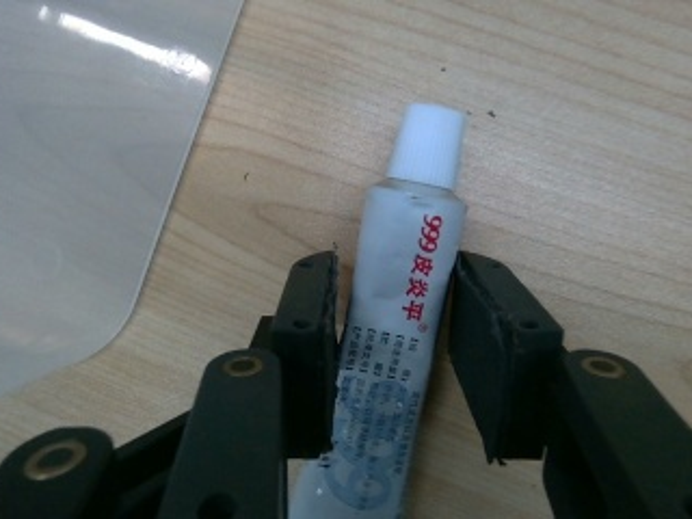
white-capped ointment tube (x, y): x=407, y=293
